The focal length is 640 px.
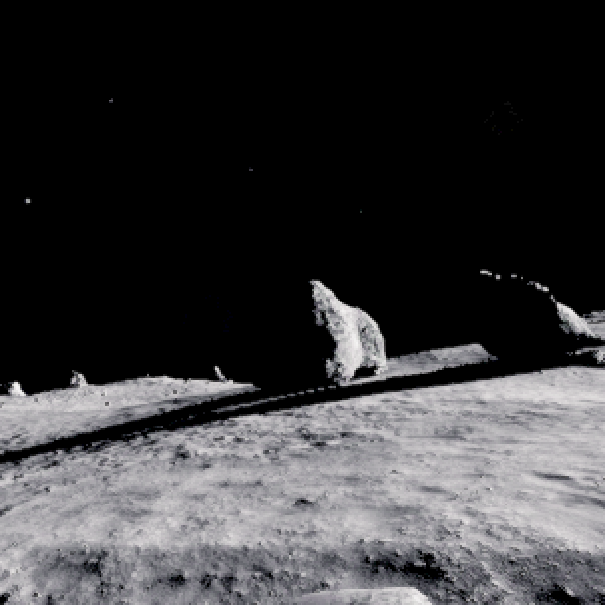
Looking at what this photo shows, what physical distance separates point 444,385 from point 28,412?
52.2 meters

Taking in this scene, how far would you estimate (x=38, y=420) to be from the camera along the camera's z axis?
51.9m

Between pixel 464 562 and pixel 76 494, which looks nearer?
pixel 464 562

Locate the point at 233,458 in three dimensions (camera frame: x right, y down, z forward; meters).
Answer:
(-1.48, 3.57, 16.10)

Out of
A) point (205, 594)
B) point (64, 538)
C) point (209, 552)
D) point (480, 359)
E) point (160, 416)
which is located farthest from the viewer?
point (480, 359)

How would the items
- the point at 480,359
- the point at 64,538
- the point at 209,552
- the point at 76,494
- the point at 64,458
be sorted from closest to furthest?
1. the point at 209,552
2. the point at 64,538
3. the point at 76,494
4. the point at 64,458
5. the point at 480,359

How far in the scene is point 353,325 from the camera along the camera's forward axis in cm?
3987

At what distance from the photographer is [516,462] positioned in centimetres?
1152

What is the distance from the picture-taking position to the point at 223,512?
1033 cm

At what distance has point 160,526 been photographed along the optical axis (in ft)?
32.4

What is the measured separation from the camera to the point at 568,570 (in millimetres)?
6545

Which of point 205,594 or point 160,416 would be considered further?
point 160,416

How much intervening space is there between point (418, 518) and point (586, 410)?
14195mm

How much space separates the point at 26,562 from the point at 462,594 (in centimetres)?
566

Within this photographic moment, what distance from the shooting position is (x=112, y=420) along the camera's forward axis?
4192 cm

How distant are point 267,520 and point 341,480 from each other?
2.50 metres

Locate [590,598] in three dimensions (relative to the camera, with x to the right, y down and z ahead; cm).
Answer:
(271, 271, 612)

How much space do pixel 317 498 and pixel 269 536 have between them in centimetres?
203

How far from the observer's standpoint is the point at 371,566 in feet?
23.9

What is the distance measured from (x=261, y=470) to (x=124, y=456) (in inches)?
285

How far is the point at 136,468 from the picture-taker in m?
16.5

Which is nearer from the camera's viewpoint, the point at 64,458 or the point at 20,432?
the point at 64,458

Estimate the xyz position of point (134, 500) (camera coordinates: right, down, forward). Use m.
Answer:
(-2.81, 3.34, 12.21)
